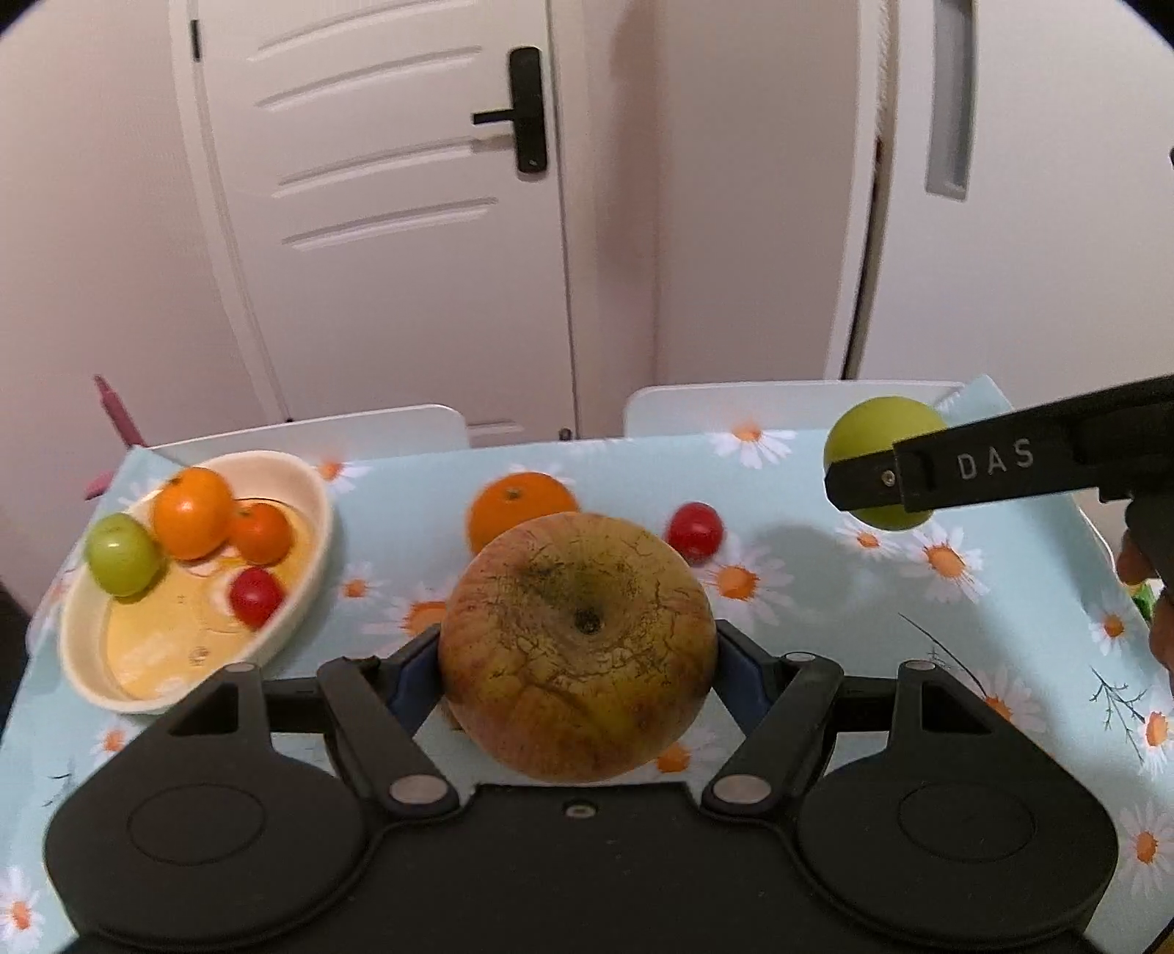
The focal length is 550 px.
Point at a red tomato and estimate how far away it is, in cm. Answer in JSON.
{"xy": [694, 529], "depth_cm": 27.2}
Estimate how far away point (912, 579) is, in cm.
26.4
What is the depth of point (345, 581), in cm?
28.4
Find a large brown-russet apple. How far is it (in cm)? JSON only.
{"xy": [579, 652], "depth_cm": 11.5}
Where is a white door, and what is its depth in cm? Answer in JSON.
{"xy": [412, 183], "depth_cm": 96.4}
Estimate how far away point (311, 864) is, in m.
0.044
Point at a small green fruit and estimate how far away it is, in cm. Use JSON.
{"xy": [122, 553], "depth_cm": 24.3}
